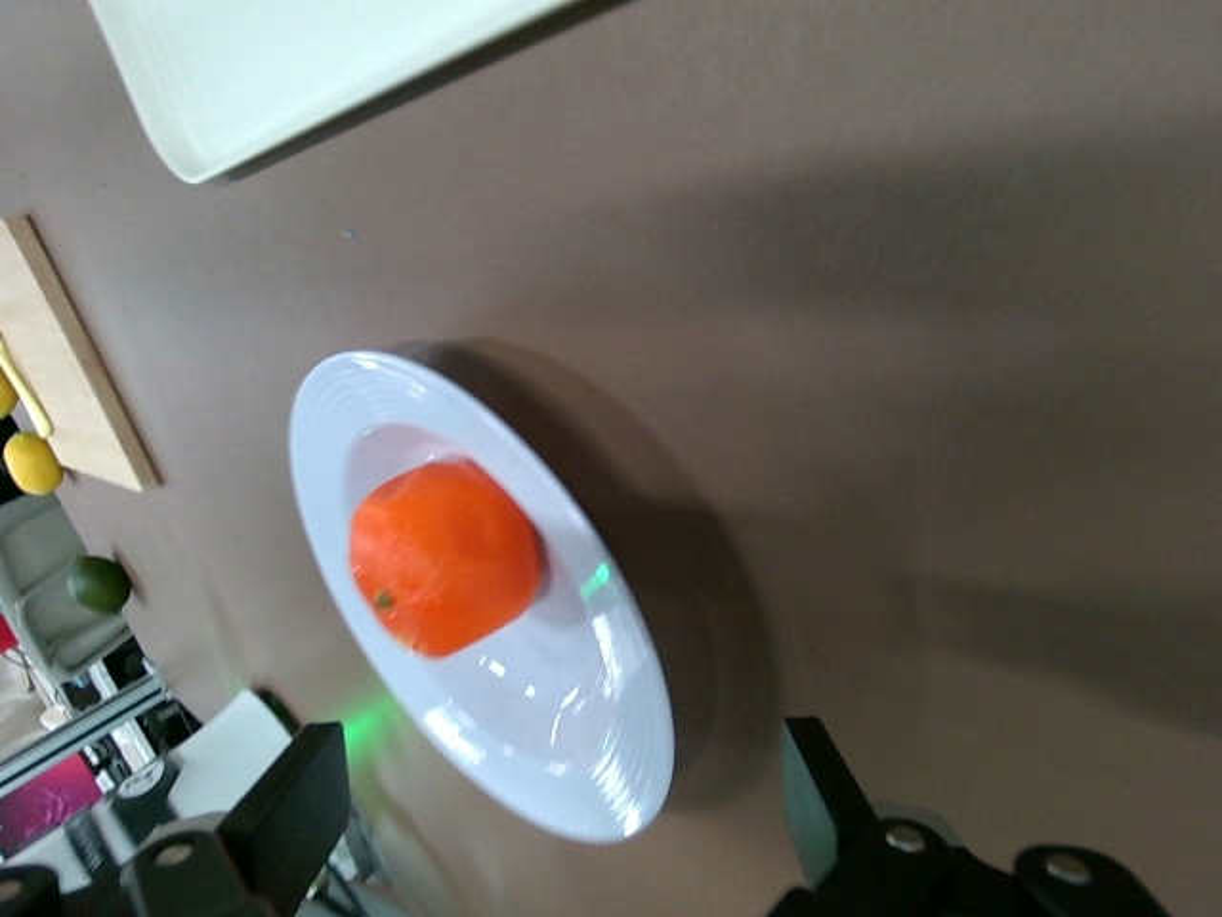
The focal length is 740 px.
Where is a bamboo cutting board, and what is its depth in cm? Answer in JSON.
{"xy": [96, 440], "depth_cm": 67.3}
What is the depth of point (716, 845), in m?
0.307
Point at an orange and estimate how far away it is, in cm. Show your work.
Pixel: (443, 549)
Opposite edges: (393, 479), (494, 630)
Size in the image = √((494 − 393)² + (630 − 479)²) = 182 px
Physical size ≈ 6.8 cm
Depth = focal length × physical size ÷ size in the image = 740 × 6.8 ÷ 182 = 27.6 cm
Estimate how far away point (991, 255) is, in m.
0.148
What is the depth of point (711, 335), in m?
0.202
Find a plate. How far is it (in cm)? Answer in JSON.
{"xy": [548, 711], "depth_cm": 31.7}
